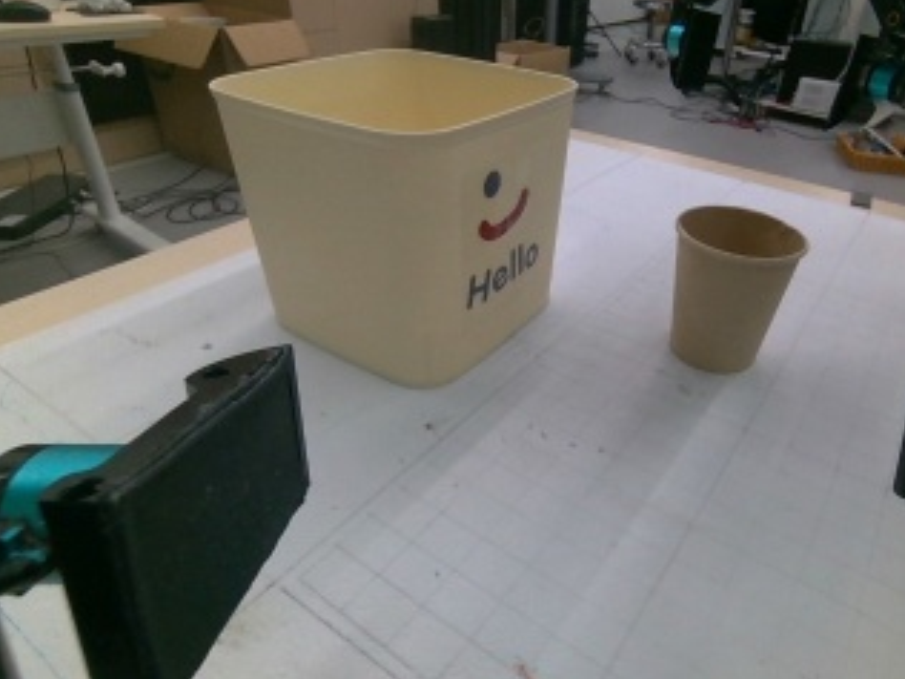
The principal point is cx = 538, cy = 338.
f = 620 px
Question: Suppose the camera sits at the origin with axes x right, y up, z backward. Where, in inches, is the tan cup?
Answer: (4.1, 1.7, -13.1)

